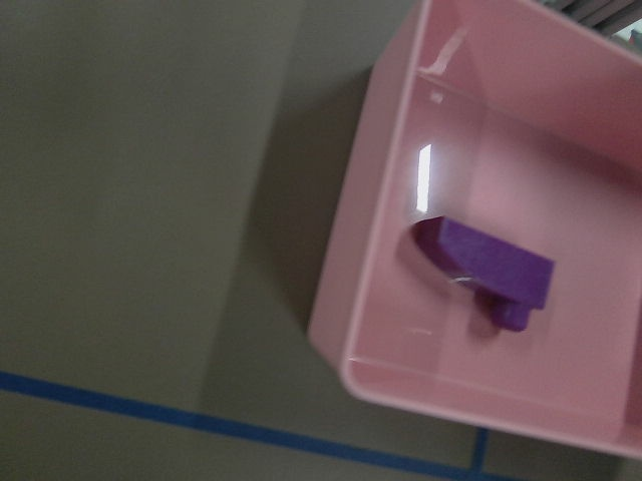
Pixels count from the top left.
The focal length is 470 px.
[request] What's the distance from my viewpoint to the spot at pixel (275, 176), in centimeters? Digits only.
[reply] 31.6
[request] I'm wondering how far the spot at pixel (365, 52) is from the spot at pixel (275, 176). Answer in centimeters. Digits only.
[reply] 11.6
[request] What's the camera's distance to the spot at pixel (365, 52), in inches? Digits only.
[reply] 13.4
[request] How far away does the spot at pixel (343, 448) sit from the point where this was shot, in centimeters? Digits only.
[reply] 31.6
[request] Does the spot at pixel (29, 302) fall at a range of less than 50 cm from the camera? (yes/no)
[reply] yes
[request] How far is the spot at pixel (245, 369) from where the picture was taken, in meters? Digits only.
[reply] 0.302
